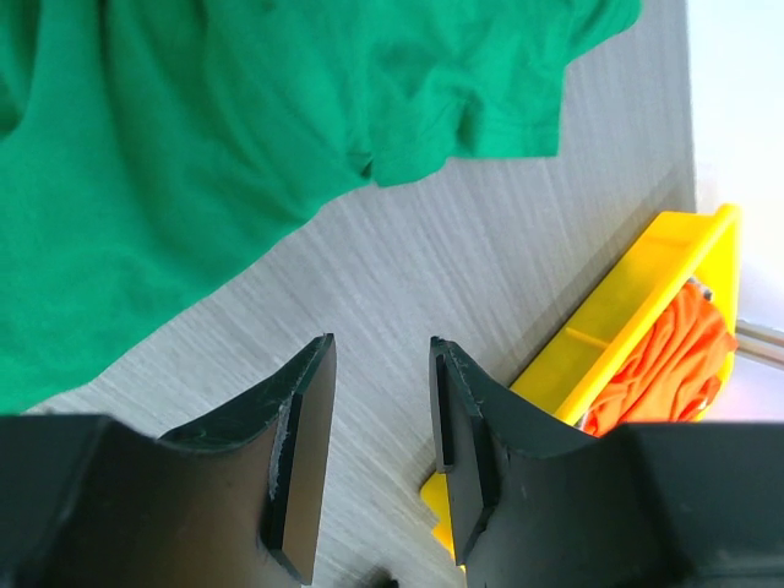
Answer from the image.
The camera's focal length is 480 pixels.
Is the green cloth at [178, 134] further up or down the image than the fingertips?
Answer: In the image, the green cloth at [178, 134] appears further up.
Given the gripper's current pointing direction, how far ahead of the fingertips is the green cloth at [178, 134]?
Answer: That'd be 5.5 centimetres.
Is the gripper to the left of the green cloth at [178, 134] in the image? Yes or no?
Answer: no
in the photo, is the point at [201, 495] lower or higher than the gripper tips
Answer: In the photo, the point at [201, 495] appears lower than the gripper tips.
